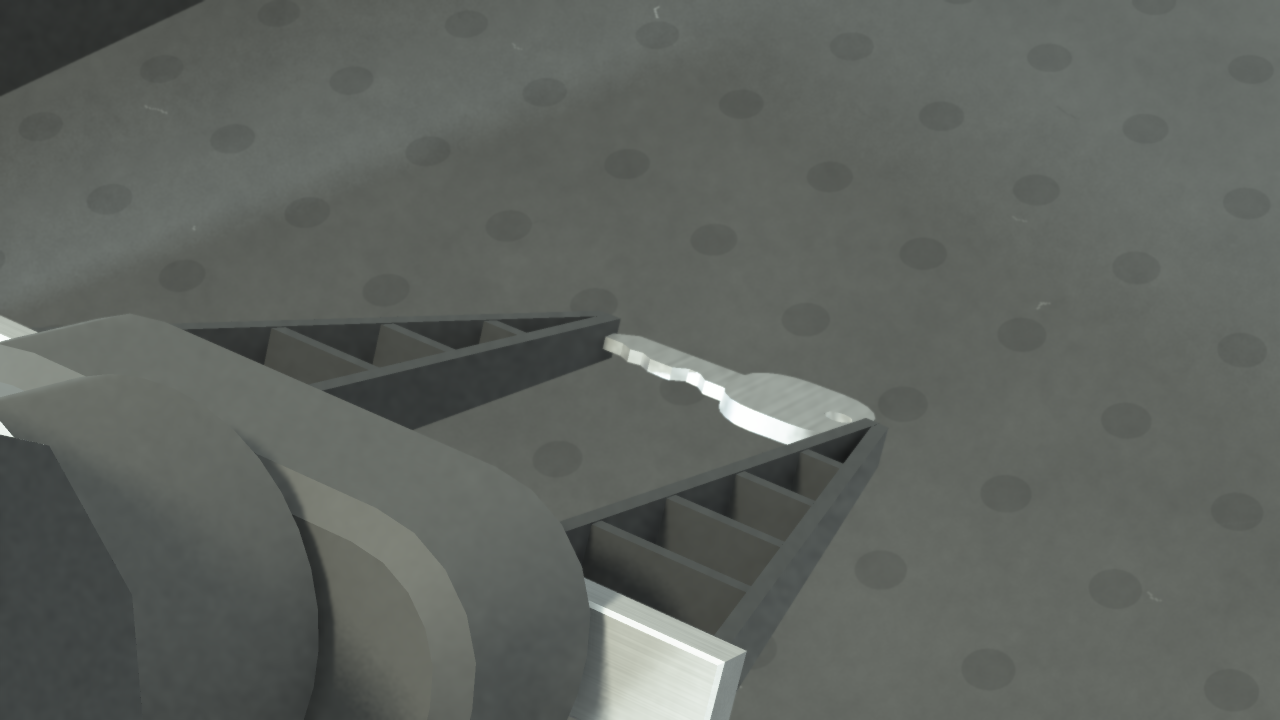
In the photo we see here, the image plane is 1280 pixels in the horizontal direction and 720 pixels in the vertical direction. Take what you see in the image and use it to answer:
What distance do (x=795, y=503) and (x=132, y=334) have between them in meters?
0.091

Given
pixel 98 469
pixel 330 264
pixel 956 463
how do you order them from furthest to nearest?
pixel 330 264 > pixel 956 463 > pixel 98 469

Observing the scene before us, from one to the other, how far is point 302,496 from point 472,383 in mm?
101

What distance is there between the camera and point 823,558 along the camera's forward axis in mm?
781

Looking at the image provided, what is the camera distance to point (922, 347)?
831mm

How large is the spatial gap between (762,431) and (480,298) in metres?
0.411

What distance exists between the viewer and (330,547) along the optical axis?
33.3 cm

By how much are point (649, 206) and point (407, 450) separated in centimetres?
52.7

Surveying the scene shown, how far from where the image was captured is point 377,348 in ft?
1.434

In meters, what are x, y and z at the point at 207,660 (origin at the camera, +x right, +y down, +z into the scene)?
(-0.043, 0.030, 0.316)

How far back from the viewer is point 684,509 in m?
0.395

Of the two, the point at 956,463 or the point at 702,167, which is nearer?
the point at 956,463

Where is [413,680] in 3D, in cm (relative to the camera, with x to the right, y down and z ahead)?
(-2.3, 3.3, 33.0)

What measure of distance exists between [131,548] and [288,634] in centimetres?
2.4

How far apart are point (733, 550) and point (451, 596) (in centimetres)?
7.0

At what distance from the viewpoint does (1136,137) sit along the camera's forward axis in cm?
88.5

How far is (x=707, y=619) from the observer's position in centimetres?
37.4

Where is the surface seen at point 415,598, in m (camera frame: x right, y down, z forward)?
(-0.023, 0.025, 0.329)

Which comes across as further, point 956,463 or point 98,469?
point 956,463

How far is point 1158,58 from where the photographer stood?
2.979 ft

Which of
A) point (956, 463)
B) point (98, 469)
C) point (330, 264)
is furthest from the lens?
point (330, 264)

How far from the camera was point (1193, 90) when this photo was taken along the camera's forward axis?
0.897 meters

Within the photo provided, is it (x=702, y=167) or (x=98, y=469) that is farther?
(x=702, y=167)
